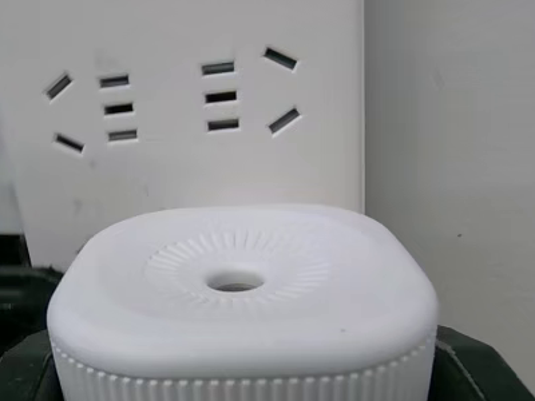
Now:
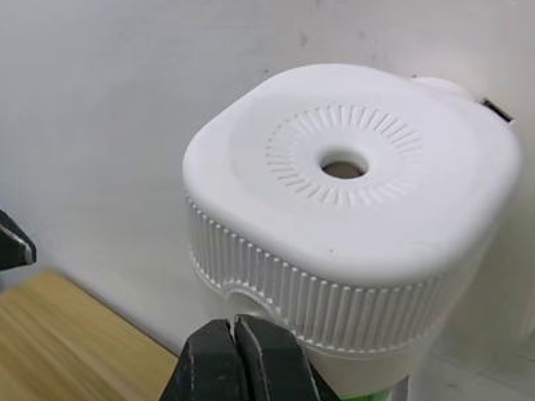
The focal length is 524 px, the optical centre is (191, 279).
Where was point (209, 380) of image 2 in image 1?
on the gripper
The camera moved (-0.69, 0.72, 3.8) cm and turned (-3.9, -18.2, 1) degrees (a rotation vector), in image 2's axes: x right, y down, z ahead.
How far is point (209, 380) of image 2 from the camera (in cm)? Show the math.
In image 1: it moves with the camera, so can't triangulate
Estimated depth ~ 7.2 cm
